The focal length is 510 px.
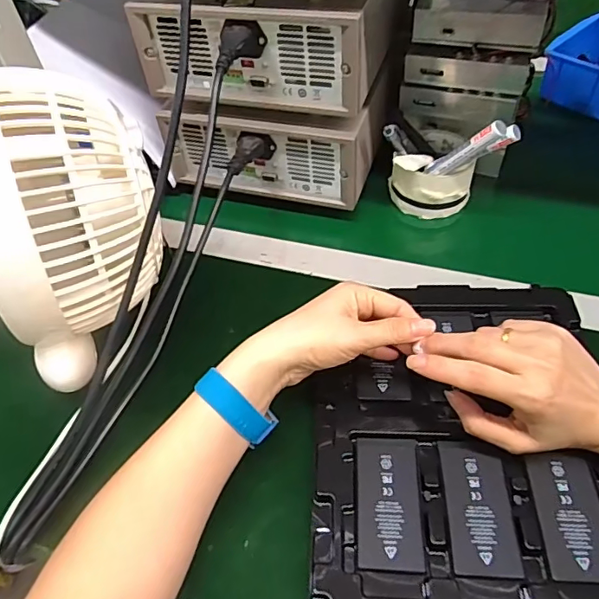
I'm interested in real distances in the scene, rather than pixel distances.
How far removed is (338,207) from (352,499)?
0.294m

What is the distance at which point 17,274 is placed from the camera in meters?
0.327

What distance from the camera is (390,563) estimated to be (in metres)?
0.333

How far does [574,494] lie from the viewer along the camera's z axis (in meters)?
0.349

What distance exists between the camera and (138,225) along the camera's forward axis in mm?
367

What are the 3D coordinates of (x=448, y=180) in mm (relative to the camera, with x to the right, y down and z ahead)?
(148, -118, 503)

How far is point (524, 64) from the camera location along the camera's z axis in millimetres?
484

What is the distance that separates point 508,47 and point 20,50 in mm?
438

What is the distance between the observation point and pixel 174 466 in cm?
32.1

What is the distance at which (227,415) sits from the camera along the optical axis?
0.334 m

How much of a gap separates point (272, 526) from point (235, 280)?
23.8cm

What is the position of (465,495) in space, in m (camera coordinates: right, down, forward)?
(0.114, 0.134, 0.354)

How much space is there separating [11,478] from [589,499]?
1.354 ft

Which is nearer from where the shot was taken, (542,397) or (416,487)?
(542,397)

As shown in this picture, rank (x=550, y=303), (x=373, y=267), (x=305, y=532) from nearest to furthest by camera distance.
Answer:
(x=305, y=532) → (x=550, y=303) → (x=373, y=267)

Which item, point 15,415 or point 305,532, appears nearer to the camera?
point 305,532

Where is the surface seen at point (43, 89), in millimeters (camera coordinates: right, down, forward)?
(-174, -143, 342)

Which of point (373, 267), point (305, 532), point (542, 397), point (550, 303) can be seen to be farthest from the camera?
point (373, 267)

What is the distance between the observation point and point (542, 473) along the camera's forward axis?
36.0 centimetres

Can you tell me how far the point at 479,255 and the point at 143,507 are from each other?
51.0cm

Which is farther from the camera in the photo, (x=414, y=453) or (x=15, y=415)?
(x=15, y=415)

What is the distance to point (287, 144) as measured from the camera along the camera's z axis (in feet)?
1.646

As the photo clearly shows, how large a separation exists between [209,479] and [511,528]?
0.200 metres
